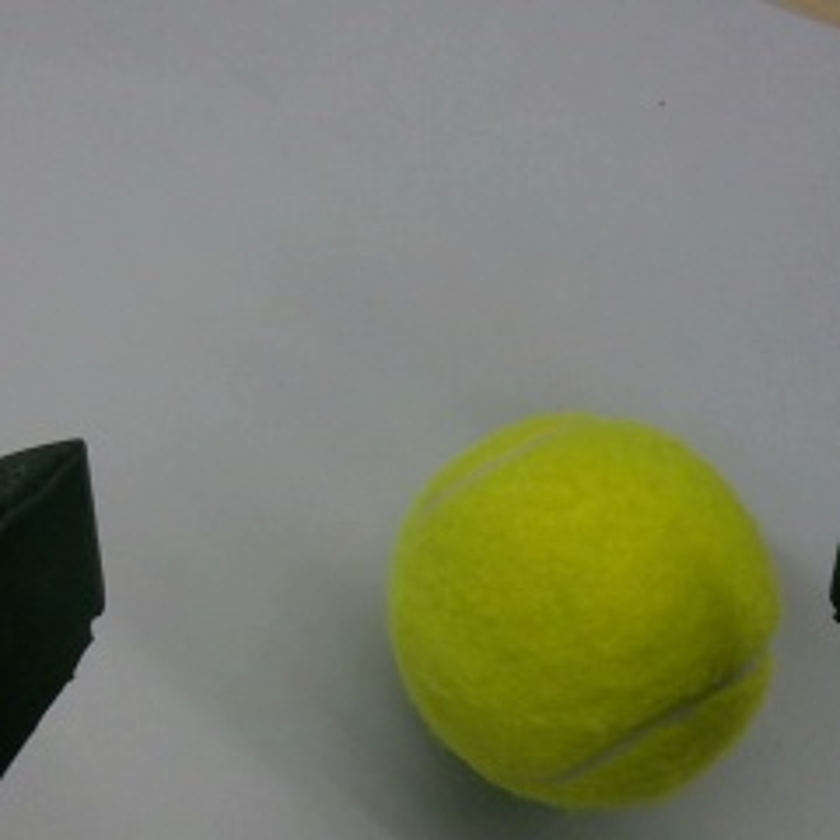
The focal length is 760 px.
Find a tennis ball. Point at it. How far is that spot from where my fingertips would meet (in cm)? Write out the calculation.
Where the fingertips would meet: at (461, 463), depth ≈ 11.2 cm
Tennis ball: at (586, 589), depth ≈ 11.1 cm
Ahead = object depth - fingertip depth = 11.1 - 11.2 = -0.1 cm
Right of the fingertips ≈ 1.8 cm
Down from the fingertips ≈ 1.8 cm
Distance = sqrt(ahead^2 + right^2 + down^2) = sqrt((-0.1)^2 + 1.8^2 + 1.8^2) = 2.5 cm
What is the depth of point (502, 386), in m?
0.20
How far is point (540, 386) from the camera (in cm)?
20.0
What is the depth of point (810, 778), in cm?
15.6
